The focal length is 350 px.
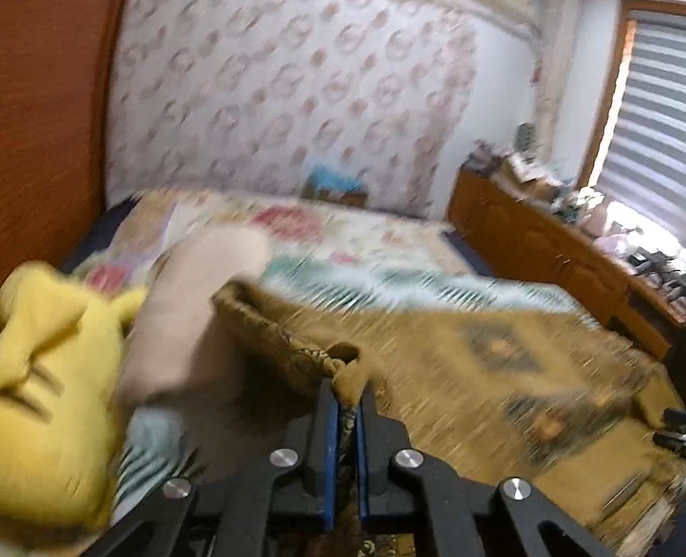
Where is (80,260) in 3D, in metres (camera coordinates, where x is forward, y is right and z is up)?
(0.692, -0.658, 0.057)

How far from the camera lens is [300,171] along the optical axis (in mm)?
2102

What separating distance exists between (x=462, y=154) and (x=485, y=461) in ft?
7.959

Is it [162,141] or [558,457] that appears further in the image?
[162,141]

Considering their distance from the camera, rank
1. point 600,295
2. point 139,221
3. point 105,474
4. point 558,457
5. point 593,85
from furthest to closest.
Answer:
point 593,85, point 600,295, point 139,221, point 105,474, point 558,457

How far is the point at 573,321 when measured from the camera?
0.480m

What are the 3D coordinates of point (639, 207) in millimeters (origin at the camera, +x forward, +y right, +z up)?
(1391, 1643, 429)

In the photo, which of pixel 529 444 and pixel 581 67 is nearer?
pixel 529 444

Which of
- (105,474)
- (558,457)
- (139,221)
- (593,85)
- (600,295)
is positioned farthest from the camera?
(593,85)

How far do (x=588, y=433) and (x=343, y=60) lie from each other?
2.148 meters

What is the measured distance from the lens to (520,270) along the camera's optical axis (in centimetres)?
174.3

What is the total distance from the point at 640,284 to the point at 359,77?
1871 millimetres

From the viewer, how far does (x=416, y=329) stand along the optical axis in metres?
0.373

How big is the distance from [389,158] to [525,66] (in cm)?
133.5

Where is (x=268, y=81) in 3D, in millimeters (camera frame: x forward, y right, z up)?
(1776, -438, 1159)

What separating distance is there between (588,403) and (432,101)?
219.3 centimetres

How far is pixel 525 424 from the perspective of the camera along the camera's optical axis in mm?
251

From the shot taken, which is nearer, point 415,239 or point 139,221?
point 139,221

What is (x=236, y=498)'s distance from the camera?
59mm

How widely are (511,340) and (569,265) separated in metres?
1.345

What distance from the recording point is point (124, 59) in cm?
144.1

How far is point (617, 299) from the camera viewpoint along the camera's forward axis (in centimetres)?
114.3

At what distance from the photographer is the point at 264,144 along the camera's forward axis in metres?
1.964
